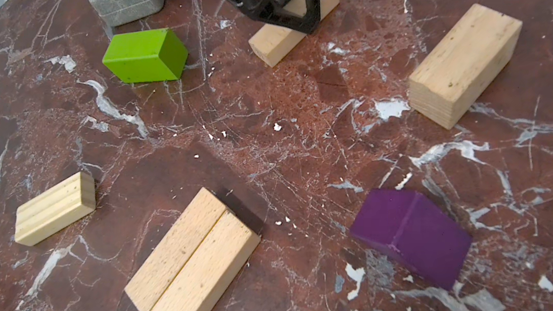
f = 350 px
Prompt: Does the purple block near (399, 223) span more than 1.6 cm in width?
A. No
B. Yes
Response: B.

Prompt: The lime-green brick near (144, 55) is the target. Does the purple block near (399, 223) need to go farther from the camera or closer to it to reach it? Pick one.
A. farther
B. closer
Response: A.

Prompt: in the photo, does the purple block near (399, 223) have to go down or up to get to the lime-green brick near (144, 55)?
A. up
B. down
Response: A.

